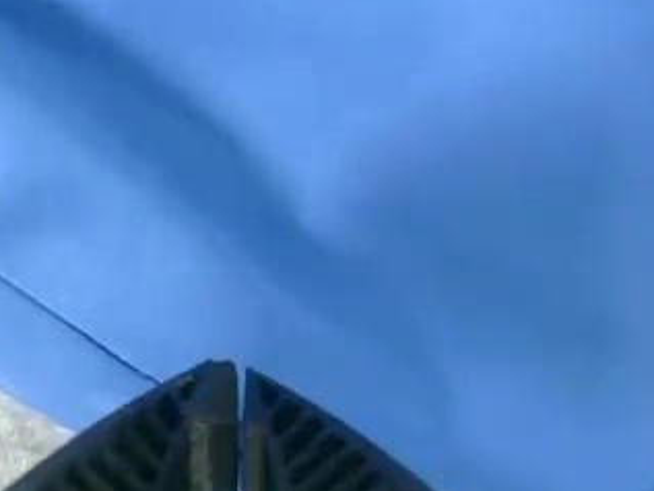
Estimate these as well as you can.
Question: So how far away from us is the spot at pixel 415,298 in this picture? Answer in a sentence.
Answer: The camera is separated from the spot at pixel 415,298 by 6.1 inches.

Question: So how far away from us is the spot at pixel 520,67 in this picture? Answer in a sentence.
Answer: The camera is separated from the spot at pixel 520,67 by 5.6 inches.

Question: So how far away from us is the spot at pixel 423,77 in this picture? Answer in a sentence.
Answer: The camera is separated from the spot at pixel 423,77 by 5.6 inches.

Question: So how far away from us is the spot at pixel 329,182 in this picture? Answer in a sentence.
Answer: The camera is separated from the spot at pixel 329,182 by 5.8 inches.

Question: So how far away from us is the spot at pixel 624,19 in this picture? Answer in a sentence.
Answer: The camera is separated from the spot at pixel 624,19 by 5.6 inches.

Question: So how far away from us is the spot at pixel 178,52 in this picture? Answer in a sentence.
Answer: The camera is separated from the spot at pixel 178,52 by 5.5 inches.

